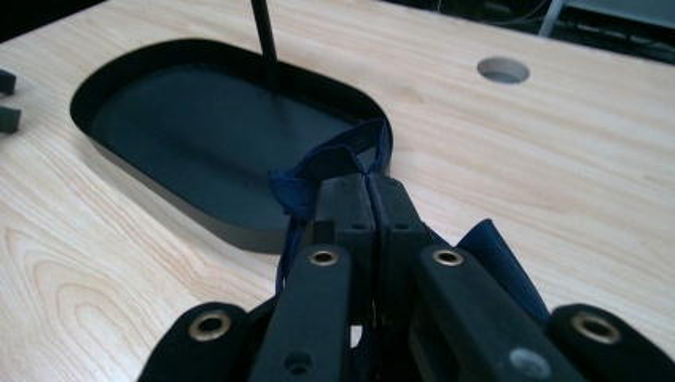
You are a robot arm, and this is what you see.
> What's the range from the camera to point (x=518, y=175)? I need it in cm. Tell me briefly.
25.2 cm or so.
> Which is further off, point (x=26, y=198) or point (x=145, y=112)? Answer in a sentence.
Point (x=145, y=112) is further.
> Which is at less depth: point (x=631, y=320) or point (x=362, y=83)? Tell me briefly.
Going with point (x=631, y=320).
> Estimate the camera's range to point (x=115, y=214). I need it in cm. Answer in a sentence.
It's 24.8 cm away.
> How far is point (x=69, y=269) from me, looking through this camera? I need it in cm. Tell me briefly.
Approximately 22.1 cm.
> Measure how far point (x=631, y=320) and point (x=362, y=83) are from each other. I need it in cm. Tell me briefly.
Close to 26.8 cm.
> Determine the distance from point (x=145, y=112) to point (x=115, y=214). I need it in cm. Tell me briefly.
Looks like 11.9 cm.
